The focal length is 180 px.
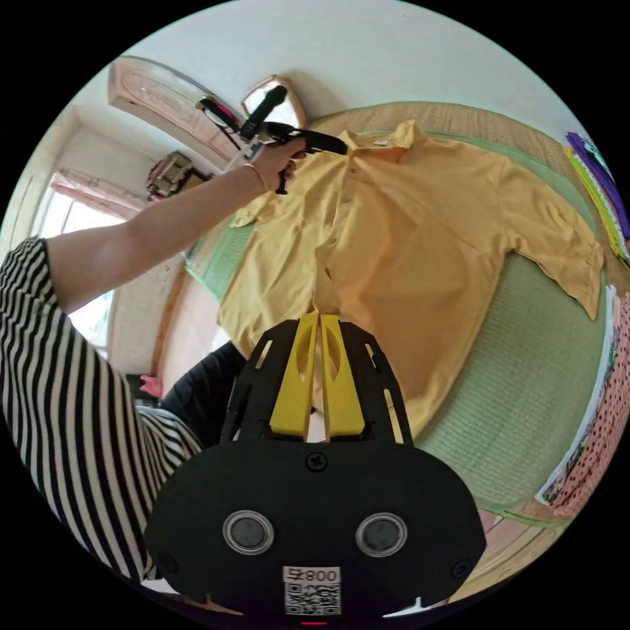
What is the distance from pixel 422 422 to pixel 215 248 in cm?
80.0

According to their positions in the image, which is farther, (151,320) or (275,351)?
(151,320)

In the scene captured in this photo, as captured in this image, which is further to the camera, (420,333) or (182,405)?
(182,405)

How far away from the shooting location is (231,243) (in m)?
0.557

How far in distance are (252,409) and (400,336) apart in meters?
0.207

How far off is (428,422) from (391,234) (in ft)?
0.903

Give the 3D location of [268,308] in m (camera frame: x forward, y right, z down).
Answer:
(0.361, -0.099, -0.023)

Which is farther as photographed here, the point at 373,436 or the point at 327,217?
the point at 327,217

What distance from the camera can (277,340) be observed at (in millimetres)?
93

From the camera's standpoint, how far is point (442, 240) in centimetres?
22.0

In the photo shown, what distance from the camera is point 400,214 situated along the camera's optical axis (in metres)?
0.261

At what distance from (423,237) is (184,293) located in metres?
2.953

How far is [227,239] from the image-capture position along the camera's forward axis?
584 mm

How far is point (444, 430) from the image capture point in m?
0.169

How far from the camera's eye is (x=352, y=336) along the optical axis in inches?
3.84

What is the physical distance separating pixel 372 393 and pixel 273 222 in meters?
0.496

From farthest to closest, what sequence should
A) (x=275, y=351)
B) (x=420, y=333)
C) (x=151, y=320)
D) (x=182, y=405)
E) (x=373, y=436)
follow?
1. (x=151, y=320)
2. (x=182, y=405)
3. (x=420, y=333)
4. (x=275, y=351)
5. (x=373, y=436)

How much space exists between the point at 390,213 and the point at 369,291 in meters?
0.149

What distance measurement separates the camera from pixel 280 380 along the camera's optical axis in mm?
75

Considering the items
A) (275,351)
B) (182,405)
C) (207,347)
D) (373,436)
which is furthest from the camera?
(207,347)

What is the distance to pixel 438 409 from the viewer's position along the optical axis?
0.182 m

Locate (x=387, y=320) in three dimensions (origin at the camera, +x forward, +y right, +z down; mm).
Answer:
(233, 92, 0)

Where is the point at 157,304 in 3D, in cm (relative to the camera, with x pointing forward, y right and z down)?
(217.7, -244.2, -24.7)
